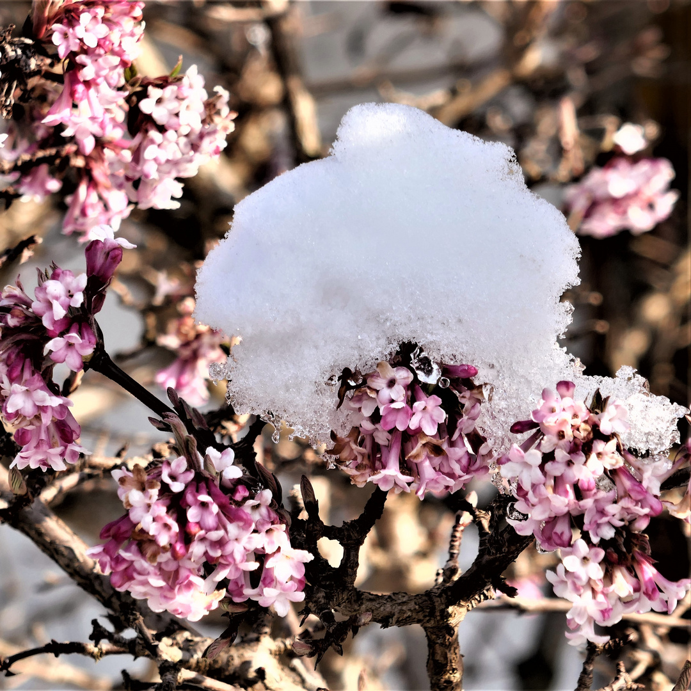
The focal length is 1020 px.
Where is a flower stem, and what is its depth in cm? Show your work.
Pixel: (126, 381)
Endpoints: (92, 355), (174, 414)
Apparent span = √((174 - 92)² + (414 - 355)²) = 101 px
Actual span ≈ 3.1 cm
Depth = focal length × actual span / apparent span = 1020 × 3.1 / 101 = 31.3 cm
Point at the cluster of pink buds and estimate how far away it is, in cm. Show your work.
Pixel: (201, 539)
Endpoints: (122, 516), (302, 568)
Apparent span = √((302 - 122)² + (568 - 516)²) = 187 px
Actual span ≈ 5.3 cm
Depth = focal length × actual span / apparent span = 1020 × 5.3 / 187 = 28.9 cm
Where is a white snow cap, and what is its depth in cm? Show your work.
Pixel: (391, 272)
Endpoints: (198, 302), (577, 244)
Apparent span = √((577 - 198)² + (302 - 244)²) = 383 px
Actual span ≈ 12.2 cm
Depth = focal length × actual span / apparent span = 1020 × 12.2 / 383 = 32.5 cm
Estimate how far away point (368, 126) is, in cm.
35.7
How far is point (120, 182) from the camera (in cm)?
39.6
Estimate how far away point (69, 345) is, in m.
0.297
